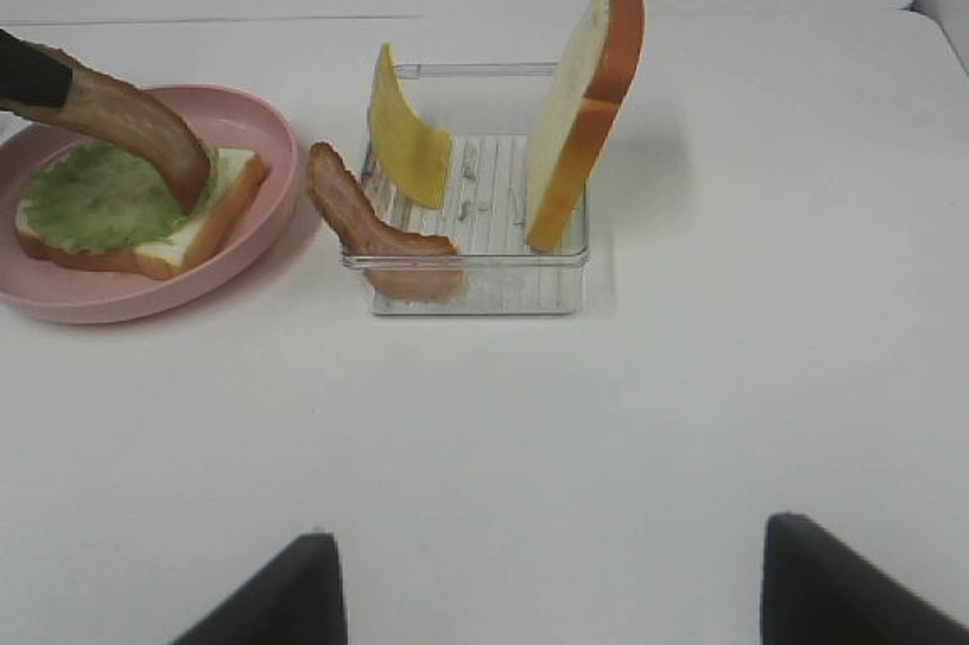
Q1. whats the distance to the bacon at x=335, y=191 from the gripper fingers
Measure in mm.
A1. Roughly 352 millimeters

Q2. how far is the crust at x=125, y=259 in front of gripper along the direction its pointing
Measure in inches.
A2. Roughly 15.0 inches

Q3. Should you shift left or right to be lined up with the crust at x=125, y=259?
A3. Left

